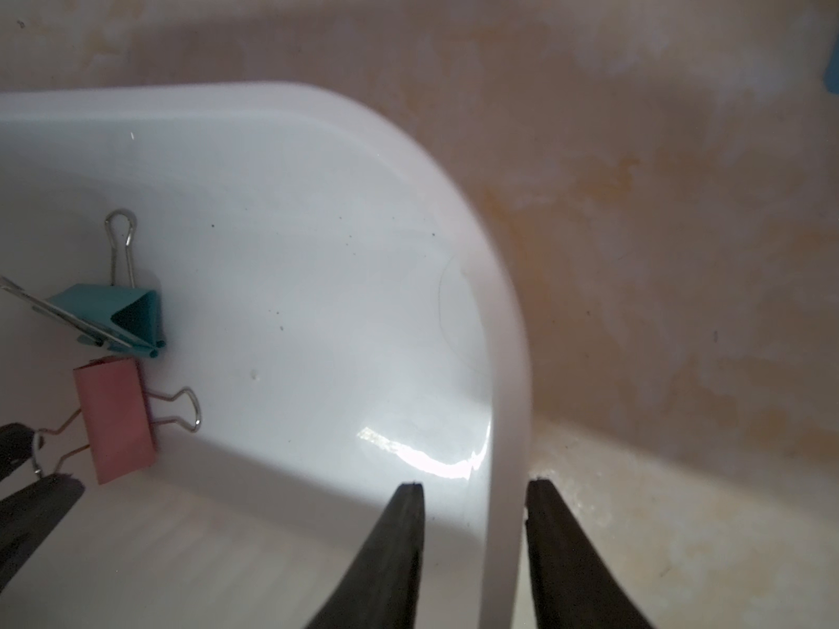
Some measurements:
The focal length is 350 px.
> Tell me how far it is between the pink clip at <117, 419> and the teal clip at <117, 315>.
4.9 cm
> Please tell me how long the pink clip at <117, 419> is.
5.4 cm
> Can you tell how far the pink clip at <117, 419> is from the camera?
17.0 cm
